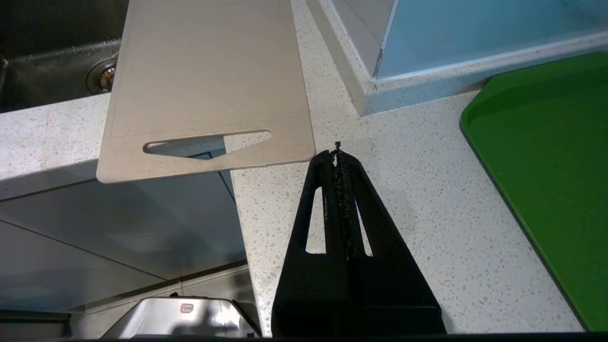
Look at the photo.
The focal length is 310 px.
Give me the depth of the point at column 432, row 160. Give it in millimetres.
363 mm.
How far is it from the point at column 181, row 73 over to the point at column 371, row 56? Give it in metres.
0.26 m.
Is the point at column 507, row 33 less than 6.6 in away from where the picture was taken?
No.
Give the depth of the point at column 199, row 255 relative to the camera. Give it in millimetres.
871 mm.
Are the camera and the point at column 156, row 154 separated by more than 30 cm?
Yes.
